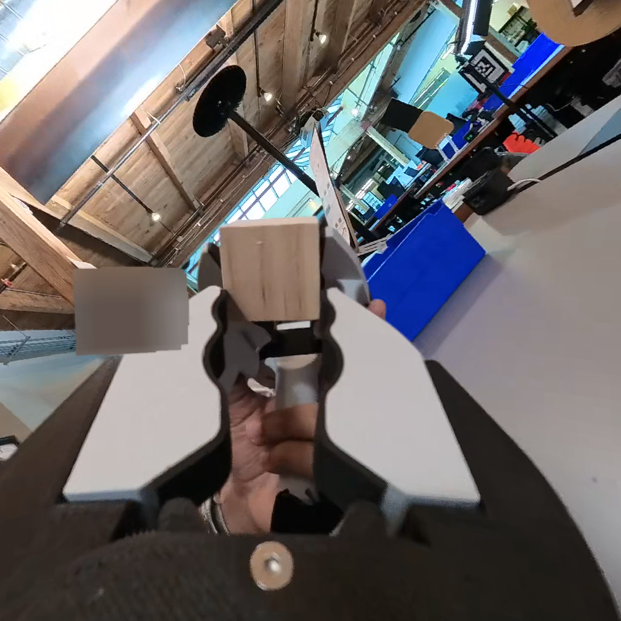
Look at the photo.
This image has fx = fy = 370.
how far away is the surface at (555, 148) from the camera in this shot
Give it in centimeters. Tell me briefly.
Looks like 69.2 cm.
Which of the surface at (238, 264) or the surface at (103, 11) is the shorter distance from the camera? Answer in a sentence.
The surface at (238, 264) is closer.
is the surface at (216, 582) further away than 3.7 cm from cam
Yes
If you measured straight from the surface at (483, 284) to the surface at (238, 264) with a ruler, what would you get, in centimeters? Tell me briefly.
Best guess: 40.8 cm.
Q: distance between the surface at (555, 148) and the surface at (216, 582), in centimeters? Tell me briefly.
83.9 cm or so.
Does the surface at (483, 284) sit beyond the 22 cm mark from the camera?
Yes
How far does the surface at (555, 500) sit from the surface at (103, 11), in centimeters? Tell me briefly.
About 282.9 cm, straight-line.
